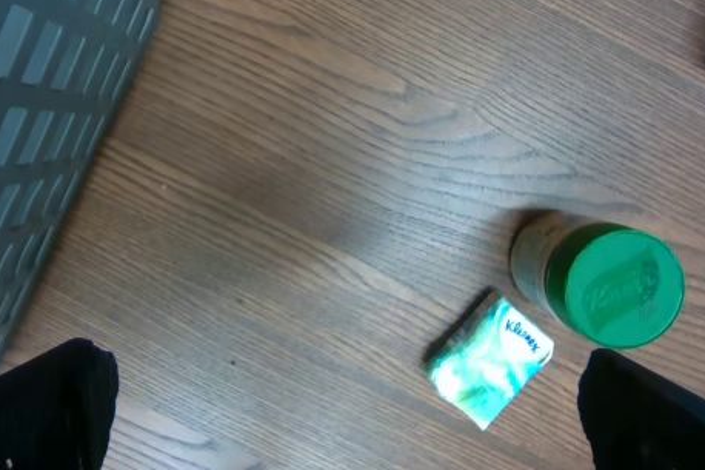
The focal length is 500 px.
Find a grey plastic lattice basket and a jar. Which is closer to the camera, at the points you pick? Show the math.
Grey plastic lattice basket: at (3, 2), depth ≈ 16.1 cm
Jar: at (598, 271), depth ≈ 26.2 cm
Comparison: 16.1 < 26.2
Closer: grey plastic lattice basket
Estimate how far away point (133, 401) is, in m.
0.351
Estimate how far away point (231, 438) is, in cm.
35.3
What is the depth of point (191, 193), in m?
0.340
